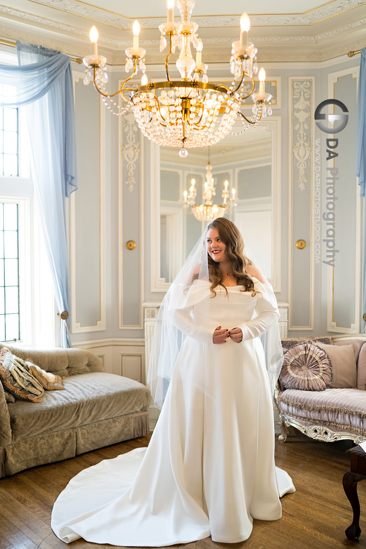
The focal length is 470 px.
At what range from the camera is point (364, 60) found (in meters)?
4.32

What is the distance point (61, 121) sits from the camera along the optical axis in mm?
4465

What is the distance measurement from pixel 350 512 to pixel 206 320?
1.43m

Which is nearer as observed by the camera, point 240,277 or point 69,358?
point 240,277

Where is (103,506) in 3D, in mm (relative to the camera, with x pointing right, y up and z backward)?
(-456, -1338, -2719)

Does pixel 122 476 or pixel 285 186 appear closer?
pixel 122 476

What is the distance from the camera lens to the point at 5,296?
4539 millimetres

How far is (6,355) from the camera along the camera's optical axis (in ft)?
12.1

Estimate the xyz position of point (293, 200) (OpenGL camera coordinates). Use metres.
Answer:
(1.14, 0.76, -4.84)

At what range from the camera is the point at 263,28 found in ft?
14.6

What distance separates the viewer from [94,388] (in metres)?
3.95

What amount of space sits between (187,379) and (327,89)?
349 centimetres

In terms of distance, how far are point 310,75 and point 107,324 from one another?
3287mm

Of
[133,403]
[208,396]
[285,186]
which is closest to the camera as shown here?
[208,396]

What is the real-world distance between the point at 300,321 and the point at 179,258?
142 cm

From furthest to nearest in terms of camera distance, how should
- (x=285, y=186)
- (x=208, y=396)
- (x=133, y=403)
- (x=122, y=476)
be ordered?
1. (x=285, y=186)
2. (x=133, y=403)
3. (x=122, y=476)
4. (x=208, y=396)

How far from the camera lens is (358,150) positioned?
438 cm

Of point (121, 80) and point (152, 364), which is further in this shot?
point (121, 80)

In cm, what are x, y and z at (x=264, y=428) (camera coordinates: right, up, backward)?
(46, -87, -267)

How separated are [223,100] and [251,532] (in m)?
2.44

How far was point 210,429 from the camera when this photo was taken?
2.59 meters

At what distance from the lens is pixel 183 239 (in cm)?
503

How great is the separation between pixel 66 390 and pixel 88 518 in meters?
1.37
